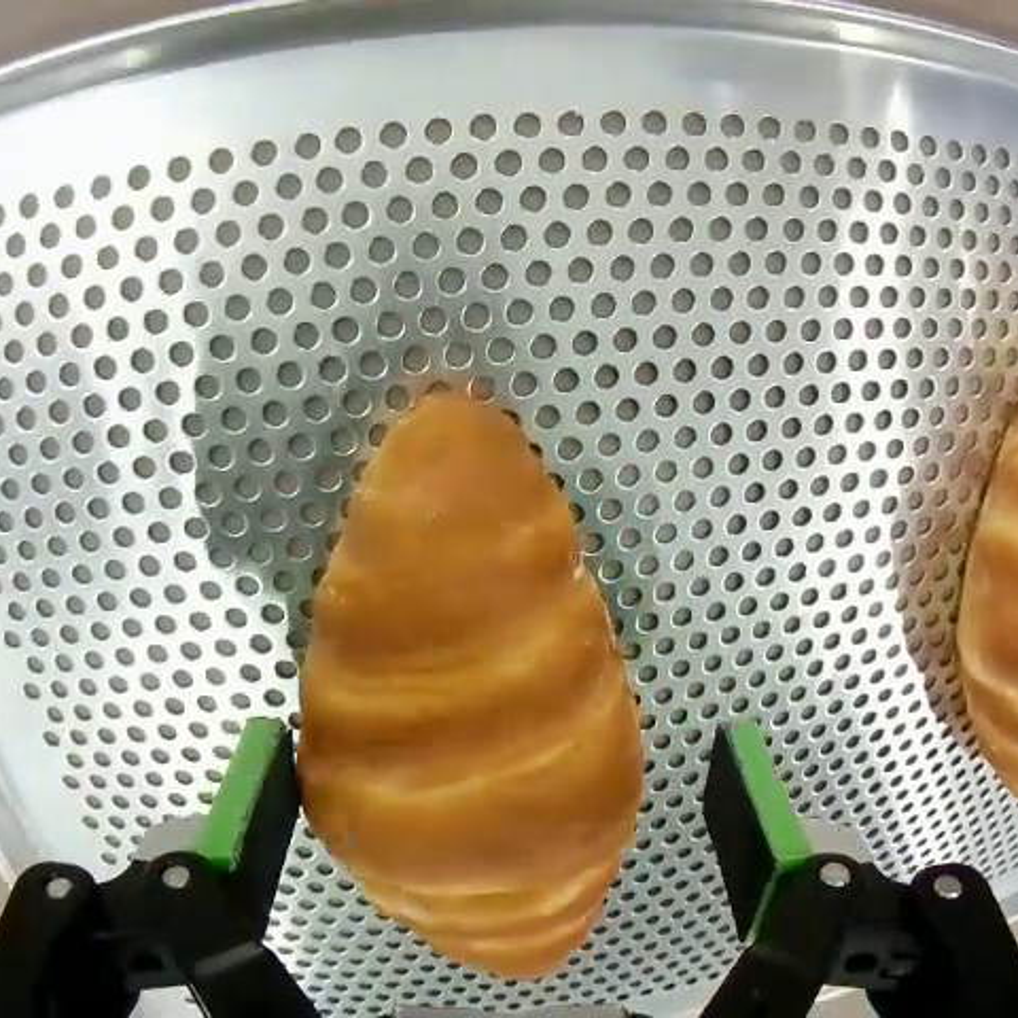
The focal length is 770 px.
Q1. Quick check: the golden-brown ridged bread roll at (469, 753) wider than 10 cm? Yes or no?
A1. no

